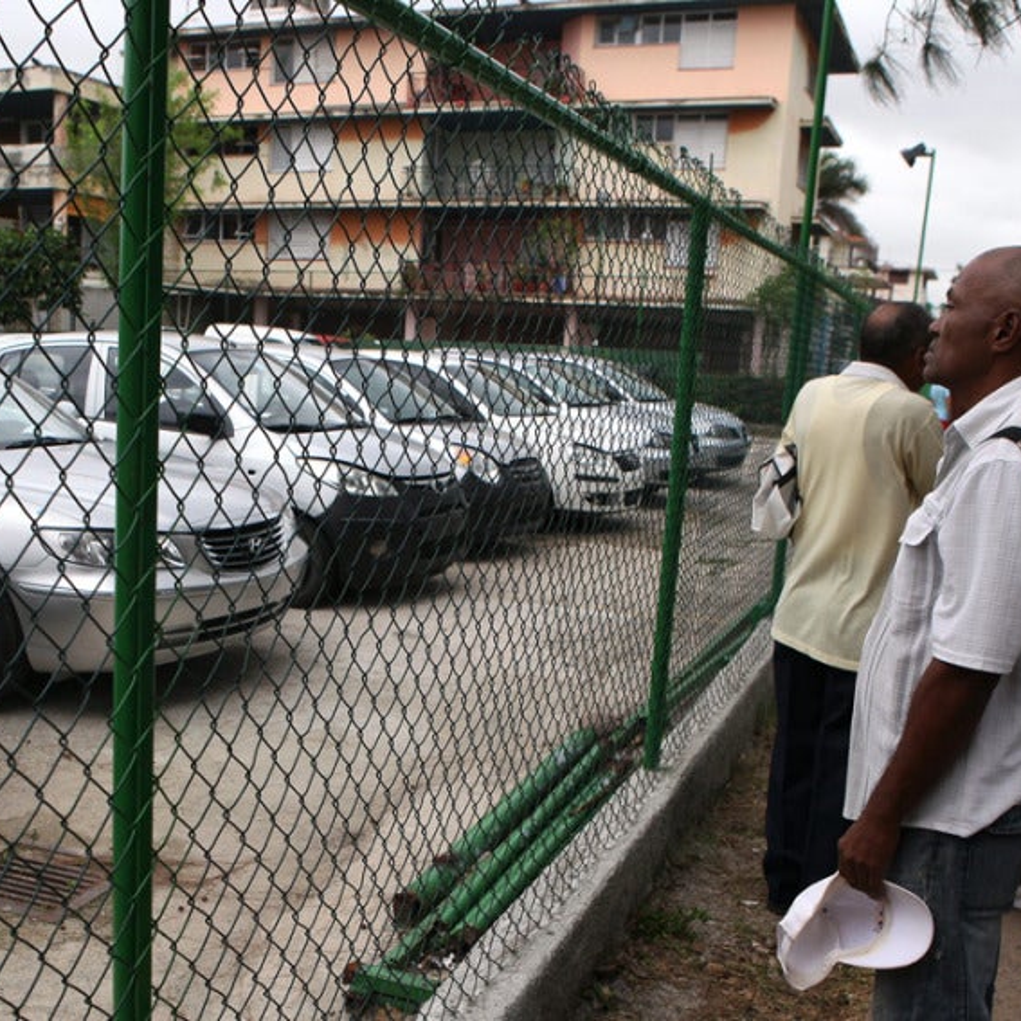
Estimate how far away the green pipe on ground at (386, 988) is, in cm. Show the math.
Endpoints: (347, 987), (436, 987)
Actual size ≈ 20.7 cm
Size in pixels = 436 - 347 = 89 px
Focal length ≈ 1170 px
Depth = focal length · actual size / size in pixels = 1170 · 20.7 / 89 = 272.1 cm
